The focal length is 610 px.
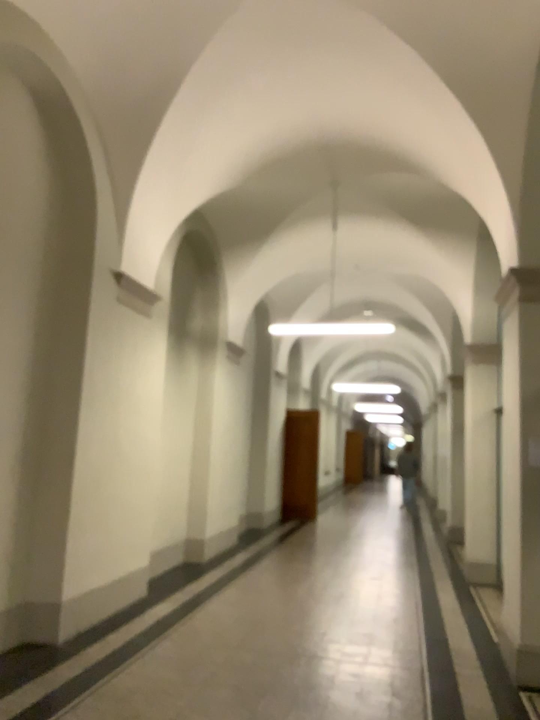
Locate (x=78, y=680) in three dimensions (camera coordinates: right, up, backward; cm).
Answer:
(-124, -208, -397)

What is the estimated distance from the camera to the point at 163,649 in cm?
461

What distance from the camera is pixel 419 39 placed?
4.55m

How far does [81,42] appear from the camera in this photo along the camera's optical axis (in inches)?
177

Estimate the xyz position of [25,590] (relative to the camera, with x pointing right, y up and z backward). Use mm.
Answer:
(-1837, -1739, -4590)

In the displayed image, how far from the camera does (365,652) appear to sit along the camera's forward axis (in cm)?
472

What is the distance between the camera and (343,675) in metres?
4.32

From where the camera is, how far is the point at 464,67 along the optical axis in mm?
4496

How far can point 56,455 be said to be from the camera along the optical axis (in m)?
4.83

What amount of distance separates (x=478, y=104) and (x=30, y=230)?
11.7 ft

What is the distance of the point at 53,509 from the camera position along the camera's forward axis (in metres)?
4.77

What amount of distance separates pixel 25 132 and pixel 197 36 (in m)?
1.55

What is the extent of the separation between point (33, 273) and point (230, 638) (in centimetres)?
329

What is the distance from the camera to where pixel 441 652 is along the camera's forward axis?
4691mm

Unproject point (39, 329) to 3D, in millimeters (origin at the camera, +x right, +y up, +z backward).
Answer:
(-1862, 232, -4934)
